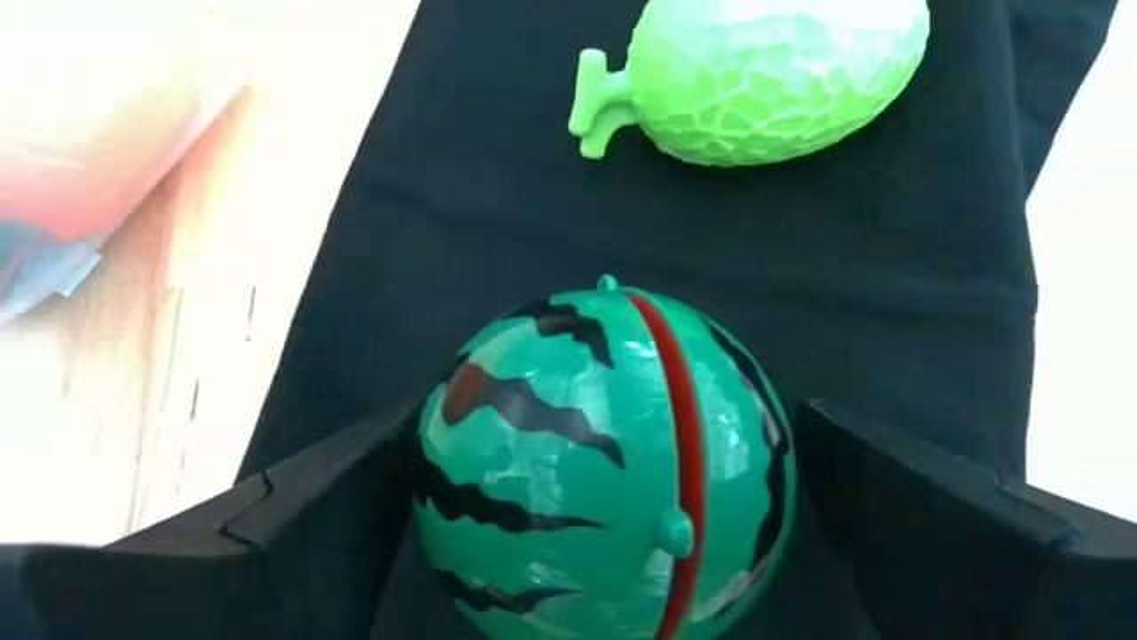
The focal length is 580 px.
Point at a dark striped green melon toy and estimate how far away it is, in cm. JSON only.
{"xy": [601, 470], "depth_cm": 7.7}
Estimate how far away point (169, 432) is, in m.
0.126
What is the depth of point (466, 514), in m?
0.081
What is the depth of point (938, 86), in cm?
14.4
